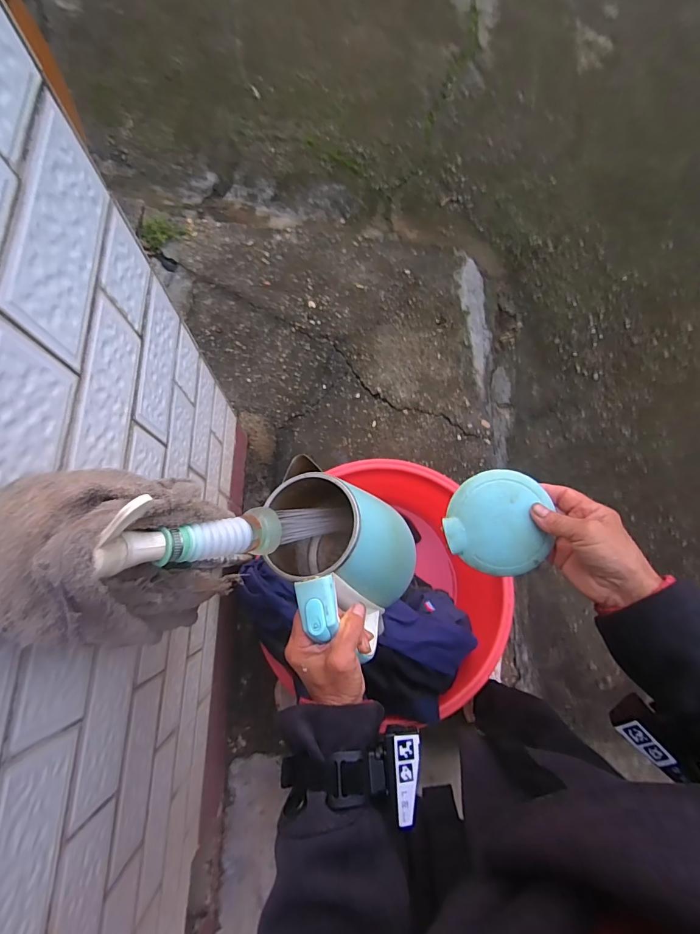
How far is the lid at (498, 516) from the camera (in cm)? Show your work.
Edges: (446, 509), (555, 509)
True size ≈ 10.6 cm
Size in the image = 555 - 446 = 109 px
Focal length ≈ 400 px
Depth = focal length · true size / size in the image = 400 · 10.6 / 109 = 38.9 cm
